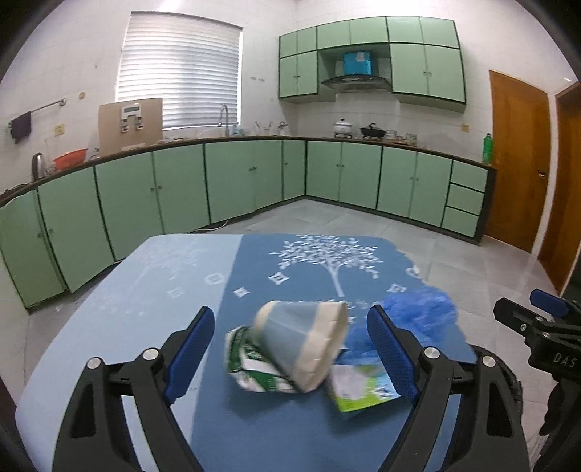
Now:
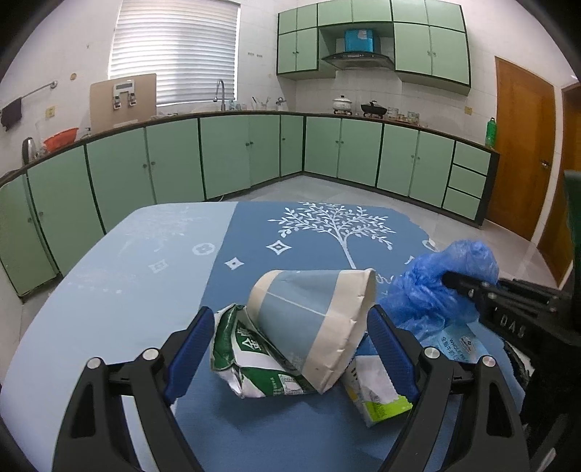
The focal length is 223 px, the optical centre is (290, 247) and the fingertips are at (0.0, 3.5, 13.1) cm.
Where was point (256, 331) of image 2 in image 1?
[259, 346]
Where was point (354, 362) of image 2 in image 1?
[331, 369]
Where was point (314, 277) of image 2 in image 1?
[300, 307]
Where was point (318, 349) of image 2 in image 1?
[301, 358]
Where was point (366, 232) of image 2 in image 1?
[356, 262]
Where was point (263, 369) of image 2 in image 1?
[263, 372]
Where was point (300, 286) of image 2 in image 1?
[290, 313]
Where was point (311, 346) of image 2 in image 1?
[296, 356]
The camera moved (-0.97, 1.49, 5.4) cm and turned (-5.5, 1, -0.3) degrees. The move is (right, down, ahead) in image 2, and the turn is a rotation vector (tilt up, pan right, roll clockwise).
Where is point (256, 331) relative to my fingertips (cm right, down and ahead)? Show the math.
Same point in image 1: (259, 346)
Lens distortion: too large to triangulate
Depth by eye ≈ 14.5 cm
Right of the camera ≈ -2.4 cm
Down from the camera ≈ 5.8 cm
Offset = (right, down, depth) − fingertips = (-2.4, 5.8, 14.5) − (0.0, 3.5, 13.1) = (-2.4, 2.3, 1.4) cm
Between the fingers? no
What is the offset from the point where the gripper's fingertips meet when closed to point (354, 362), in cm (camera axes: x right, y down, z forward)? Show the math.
Same point in image 1: (331, 369)
Lens distortion: too large to triangulate
Depth by eye ≈ 12.2 cm
Right of the camera ≈ 4.0 cm
Down from the camera ≈ 7.2 cm
Offset = (right, down, depth) − fingertips = (4.0, 7.2, 12.2) − (0.0, 3.5, 13.1) = (4.0, 3.7, -0.9) cm
Between the fingers? no
